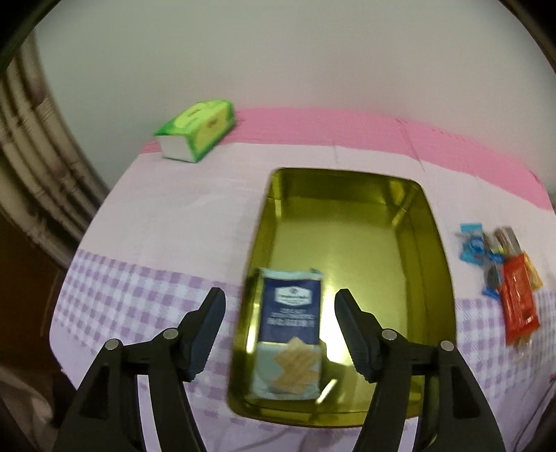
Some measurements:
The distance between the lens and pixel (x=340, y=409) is 13.0 centimeters.
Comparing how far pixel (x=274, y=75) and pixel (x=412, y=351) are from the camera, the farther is pixel (x=274, y=75).
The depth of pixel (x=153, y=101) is 40.8 centimeters.
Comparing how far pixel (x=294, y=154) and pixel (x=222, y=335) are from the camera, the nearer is pixel (x=222, y=335).
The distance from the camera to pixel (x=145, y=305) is 19.4 centimeters.
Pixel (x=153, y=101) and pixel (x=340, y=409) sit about 68.5 centimeters from each other.
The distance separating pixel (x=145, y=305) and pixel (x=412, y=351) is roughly 24.0 centimeters.
